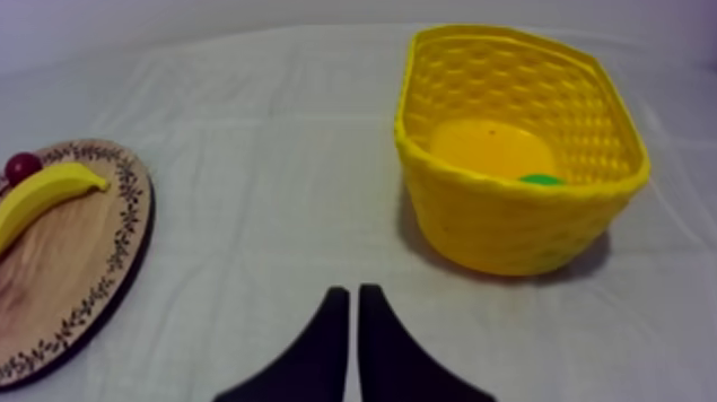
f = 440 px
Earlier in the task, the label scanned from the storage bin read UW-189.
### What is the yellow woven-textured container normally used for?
Holding or carrying small items

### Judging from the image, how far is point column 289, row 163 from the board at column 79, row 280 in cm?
21.1

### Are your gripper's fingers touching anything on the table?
No, the gripper's fingers are not holding or touching any object.

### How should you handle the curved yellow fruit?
Grip it gently around the middle

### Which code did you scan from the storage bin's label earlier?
UW-189

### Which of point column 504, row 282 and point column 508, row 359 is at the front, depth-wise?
point column 508, row 359

